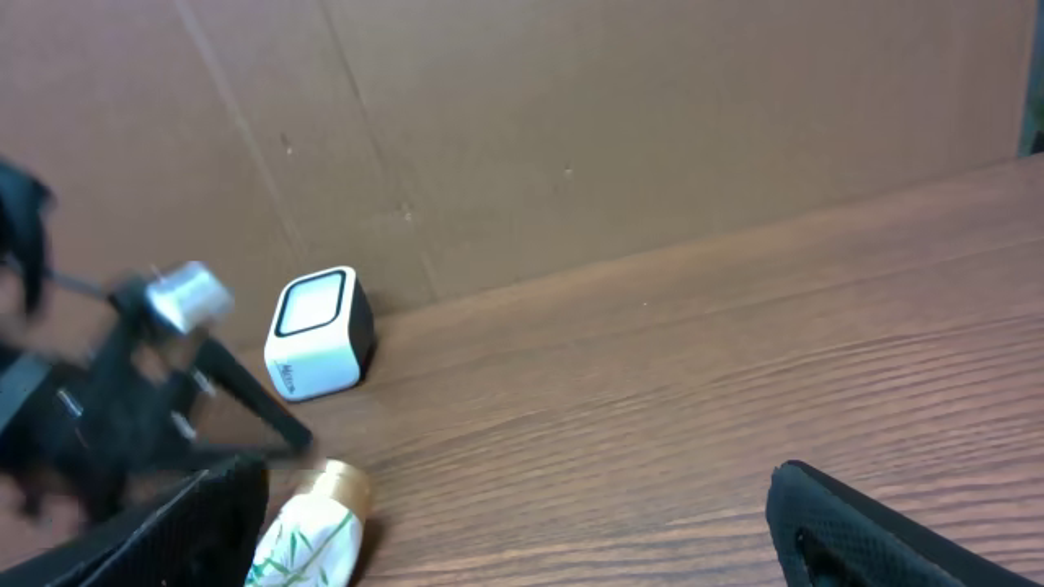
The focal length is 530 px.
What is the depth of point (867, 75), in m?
0.542
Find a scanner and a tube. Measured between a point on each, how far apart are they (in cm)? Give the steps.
Scanner: at (318, 333), depth ≈ 51.3 cm
Tube: at (307, 538), depth ≈ 28.9 cm
Gap across the image ≈ 12.3 cm
Depth gap = 51.3 − 28.9 = 22.4 cm
Straight-line distance = √(gap across the image² + depth gap²) = √(12.3² + 22.4²) = 25.6 cm
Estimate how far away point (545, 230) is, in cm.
62.5
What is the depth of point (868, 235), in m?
0.511
